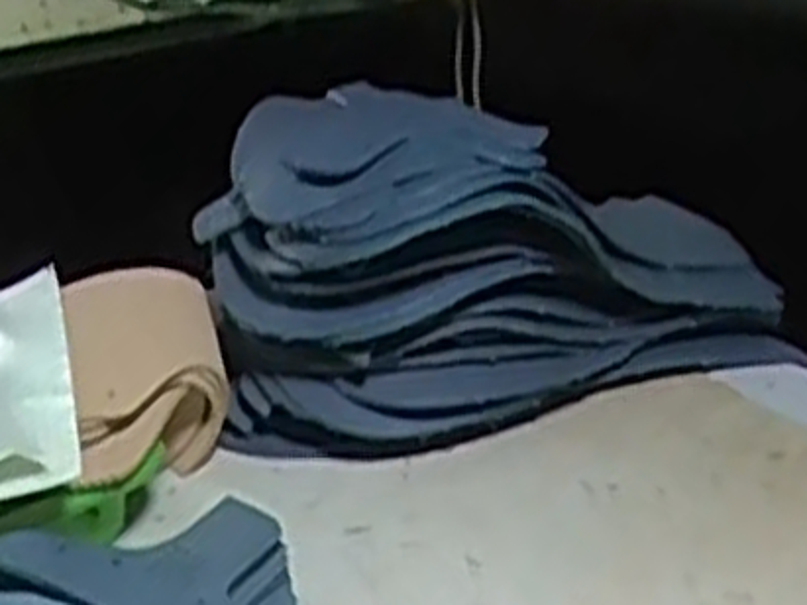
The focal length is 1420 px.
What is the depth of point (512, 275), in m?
0.661
